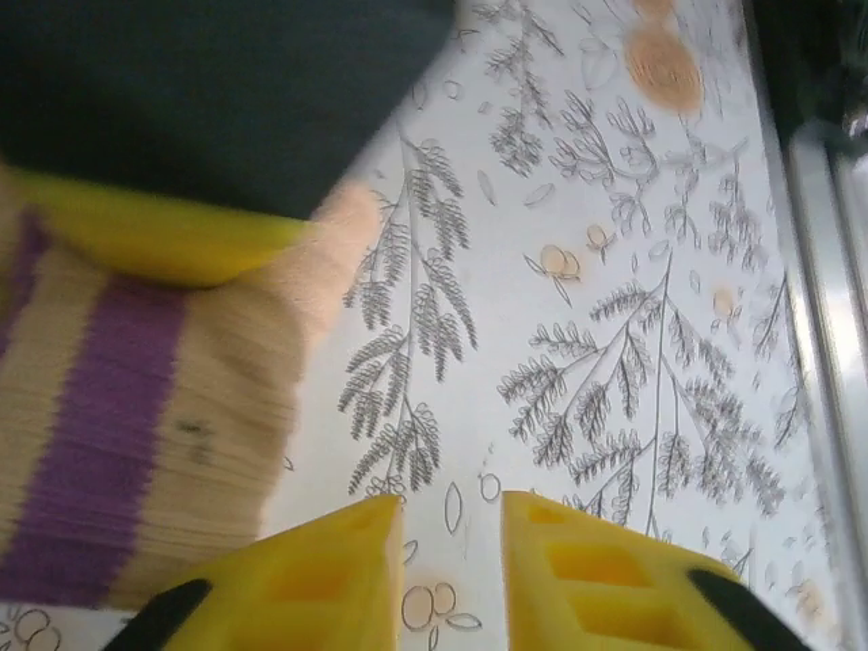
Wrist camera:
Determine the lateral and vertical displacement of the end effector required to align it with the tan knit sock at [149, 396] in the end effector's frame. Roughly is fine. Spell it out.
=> left: five centimetres, then up: three centimetres
